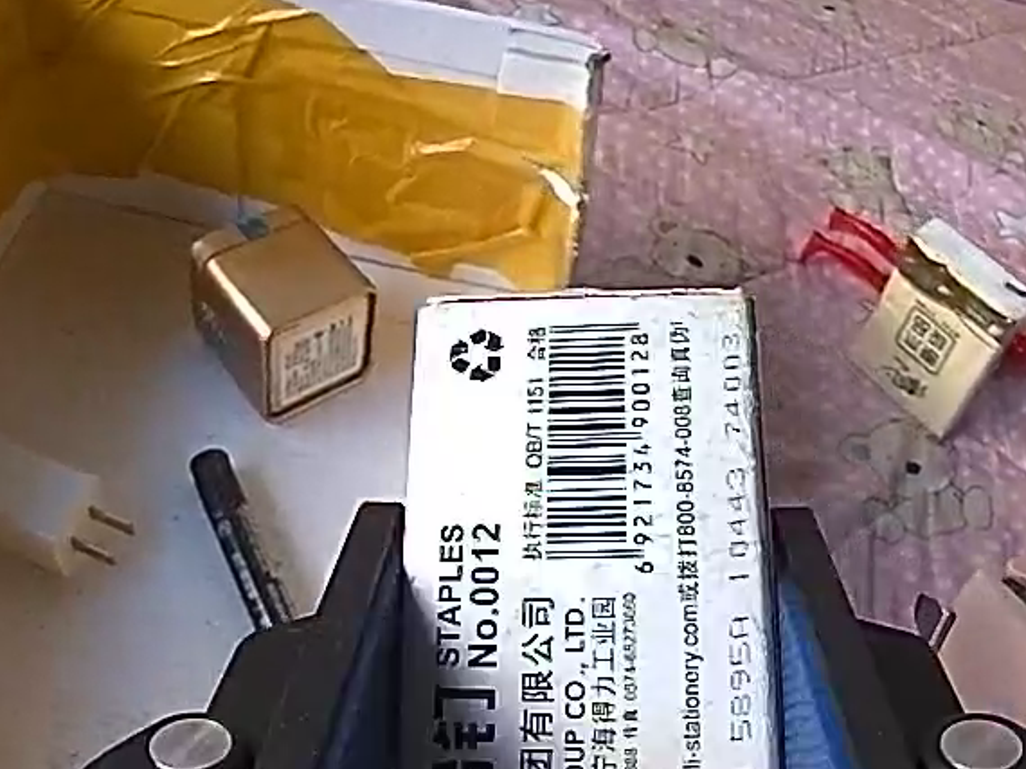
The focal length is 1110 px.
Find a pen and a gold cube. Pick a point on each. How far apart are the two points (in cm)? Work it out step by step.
Pen: pixel (243, 537), depth ≈ 32.6 cm
Gold cube: pixel (288, 317), depth ≈ 35.0 cm
Difference across the image ≈ 6.9 cm
Depth difference = 35.0 - 32.6 = 2.4 cm
Straight-line distance = √(difference across the image² + depth difference²) = √(6.9² + 2.4²) = 7.3 cm
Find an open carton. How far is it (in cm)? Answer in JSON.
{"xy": [297, 38], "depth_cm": 37.4}
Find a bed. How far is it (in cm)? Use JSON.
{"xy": [945, 110], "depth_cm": 62.1}
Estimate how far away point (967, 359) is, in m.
0.403
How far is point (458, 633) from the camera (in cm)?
10.3
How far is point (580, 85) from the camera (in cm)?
37.5
